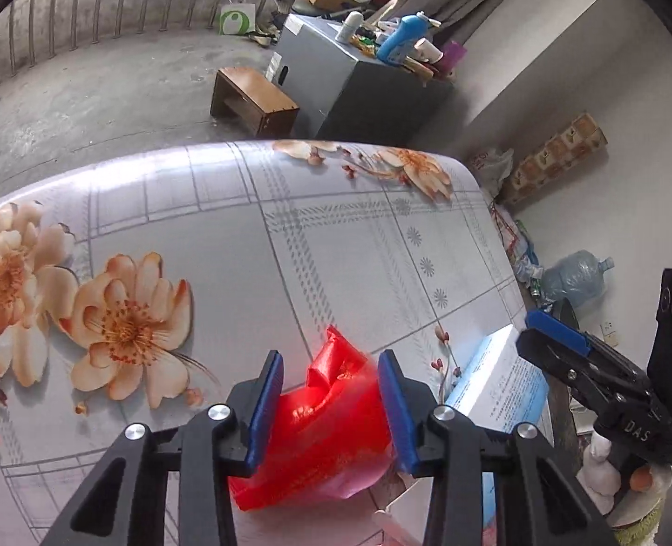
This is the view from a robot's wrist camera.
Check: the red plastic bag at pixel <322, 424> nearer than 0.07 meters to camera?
no
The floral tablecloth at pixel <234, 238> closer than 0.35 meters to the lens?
yes
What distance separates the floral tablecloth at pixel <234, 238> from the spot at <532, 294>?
1.457 meters
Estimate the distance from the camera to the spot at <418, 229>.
0.212 meters
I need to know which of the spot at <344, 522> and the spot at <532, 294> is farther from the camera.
the spot at <532, 294>
